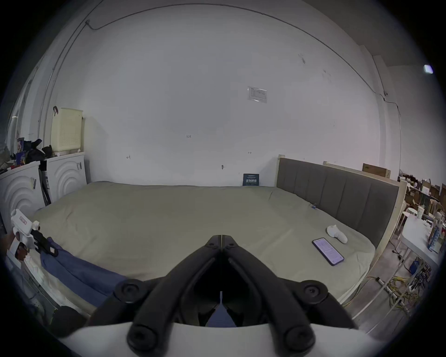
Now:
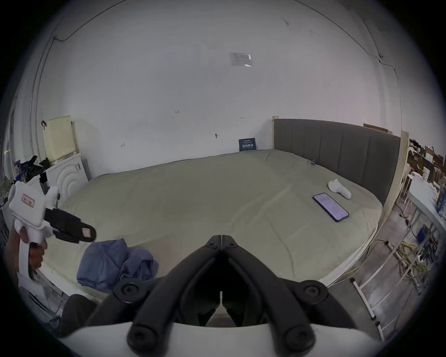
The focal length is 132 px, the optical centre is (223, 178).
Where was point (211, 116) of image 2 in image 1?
[220, 146]
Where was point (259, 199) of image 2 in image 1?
[263, 241]
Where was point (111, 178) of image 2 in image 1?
[111, 187]
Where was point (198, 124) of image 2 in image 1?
[206, 152]
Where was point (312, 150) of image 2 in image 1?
[314, 193]
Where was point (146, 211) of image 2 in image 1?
[148, 236]
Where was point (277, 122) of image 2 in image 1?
[282, 161]
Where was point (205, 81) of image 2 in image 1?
[220, 111]
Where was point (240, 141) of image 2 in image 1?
[245, 175]
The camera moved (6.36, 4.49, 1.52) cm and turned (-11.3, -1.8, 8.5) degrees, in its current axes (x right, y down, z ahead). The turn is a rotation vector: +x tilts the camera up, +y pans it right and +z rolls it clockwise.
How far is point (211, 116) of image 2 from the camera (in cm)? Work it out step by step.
Same point in image 1: (220, 146)
Lens distortion: too large to triangulate
Depth by eye ≈ 114.5 cm
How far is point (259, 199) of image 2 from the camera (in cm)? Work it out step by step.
Same point in image 1: (263, 241)
Lens distortion: too large to triangulate
Depth by eye ≈ 49.9 cm
